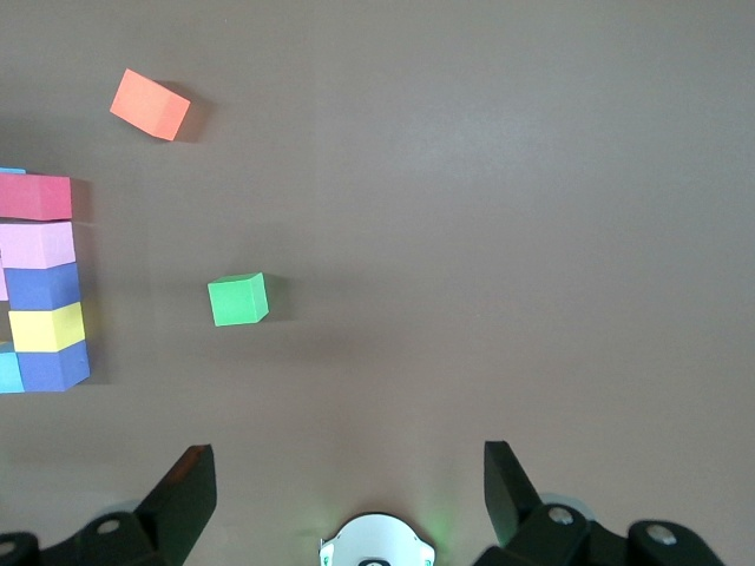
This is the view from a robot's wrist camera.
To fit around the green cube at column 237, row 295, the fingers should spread 7 cm.
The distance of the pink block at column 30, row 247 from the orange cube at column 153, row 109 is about 26 cm.
